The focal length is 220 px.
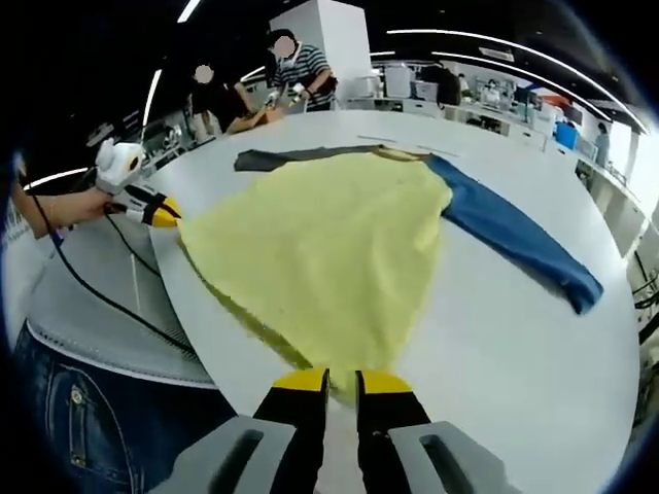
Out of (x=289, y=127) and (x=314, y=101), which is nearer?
(x=289, y=127)

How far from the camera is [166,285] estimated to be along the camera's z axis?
217mm

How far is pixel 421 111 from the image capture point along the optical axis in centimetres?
172.7

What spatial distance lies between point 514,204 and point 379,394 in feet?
1.15

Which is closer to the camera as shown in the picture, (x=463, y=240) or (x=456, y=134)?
(x=463, y=240)

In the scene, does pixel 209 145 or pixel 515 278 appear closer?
pixel 515 278

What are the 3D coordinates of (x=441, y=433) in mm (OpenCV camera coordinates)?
(33, 54, 49)

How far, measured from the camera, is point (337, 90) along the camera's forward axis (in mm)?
2042

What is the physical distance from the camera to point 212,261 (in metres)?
0.23

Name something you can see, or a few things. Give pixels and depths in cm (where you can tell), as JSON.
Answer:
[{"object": "blue sleeve", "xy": [514, 242], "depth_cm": 19.3}, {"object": "grey sleeve", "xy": [278, 157], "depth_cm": 45.4}, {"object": "black cable", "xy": [115, 305]}]

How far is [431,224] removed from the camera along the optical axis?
219mm

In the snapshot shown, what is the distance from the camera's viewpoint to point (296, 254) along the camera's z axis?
8.66 inches

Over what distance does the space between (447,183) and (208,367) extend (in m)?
0.37

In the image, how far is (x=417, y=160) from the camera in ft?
1.18

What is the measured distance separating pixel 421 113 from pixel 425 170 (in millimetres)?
2144

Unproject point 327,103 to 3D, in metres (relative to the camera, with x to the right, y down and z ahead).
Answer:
(-0.084, -1.284, 1.359)

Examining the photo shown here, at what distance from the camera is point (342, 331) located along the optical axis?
0.508 ft

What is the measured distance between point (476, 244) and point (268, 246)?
0.23m
